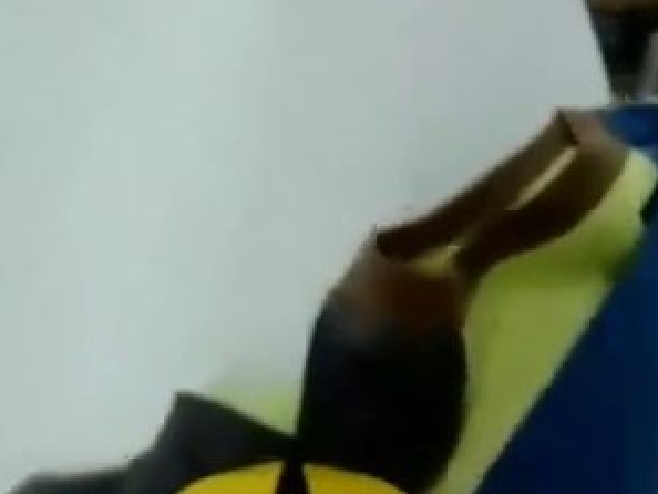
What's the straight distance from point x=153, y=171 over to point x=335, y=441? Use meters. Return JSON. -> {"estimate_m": 0.141}
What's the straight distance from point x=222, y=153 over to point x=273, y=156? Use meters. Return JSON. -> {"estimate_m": 0.023}
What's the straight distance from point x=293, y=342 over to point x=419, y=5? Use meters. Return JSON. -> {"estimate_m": 0.210}
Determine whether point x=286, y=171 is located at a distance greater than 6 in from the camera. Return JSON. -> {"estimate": true}
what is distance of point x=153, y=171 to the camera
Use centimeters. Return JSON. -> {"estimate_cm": 20.0}
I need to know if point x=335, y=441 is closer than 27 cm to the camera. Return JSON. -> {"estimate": true}
